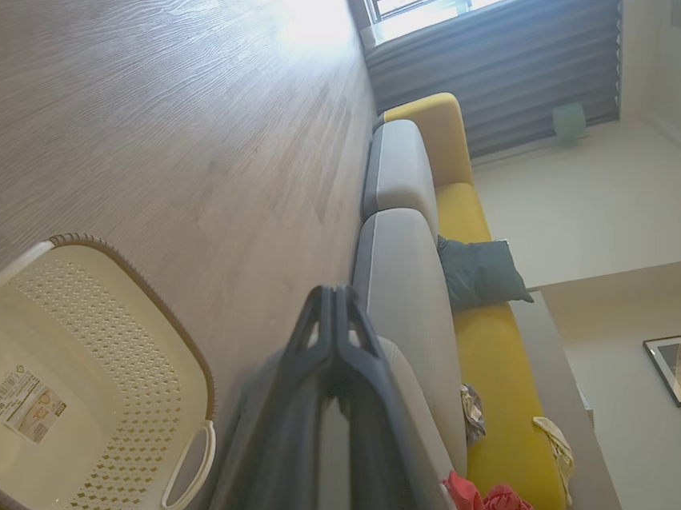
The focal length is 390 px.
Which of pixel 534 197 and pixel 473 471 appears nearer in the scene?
pixel 473 471

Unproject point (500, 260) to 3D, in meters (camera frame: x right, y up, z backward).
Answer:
(0.820, -0.027, -2.004)

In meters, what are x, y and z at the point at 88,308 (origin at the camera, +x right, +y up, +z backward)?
(-0.300, -0.063, -0.462)

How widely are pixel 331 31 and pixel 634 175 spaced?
7.510ft

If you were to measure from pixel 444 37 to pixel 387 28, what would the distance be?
47.8 centimetres

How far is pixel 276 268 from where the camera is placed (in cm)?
106.4

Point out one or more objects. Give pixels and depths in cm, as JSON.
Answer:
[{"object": "dark cushion", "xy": [478, 272], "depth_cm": 194.5}, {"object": "basket", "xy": [187, 372], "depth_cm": 51.4}, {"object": "seat", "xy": [406, 293], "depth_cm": 140.7}]

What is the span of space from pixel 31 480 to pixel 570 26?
3.82 meters

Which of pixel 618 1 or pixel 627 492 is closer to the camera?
pixel 627 492

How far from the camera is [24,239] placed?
1.533 ft

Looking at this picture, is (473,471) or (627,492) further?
(627,492)

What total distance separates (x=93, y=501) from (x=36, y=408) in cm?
12.4

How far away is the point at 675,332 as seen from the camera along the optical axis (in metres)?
2.04

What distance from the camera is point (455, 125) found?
8.794ft

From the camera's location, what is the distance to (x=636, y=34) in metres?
2.86

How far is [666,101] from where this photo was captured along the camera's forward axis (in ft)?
9.78

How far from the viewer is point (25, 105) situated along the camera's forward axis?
498 millimetres

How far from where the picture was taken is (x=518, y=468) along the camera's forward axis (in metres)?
1.34
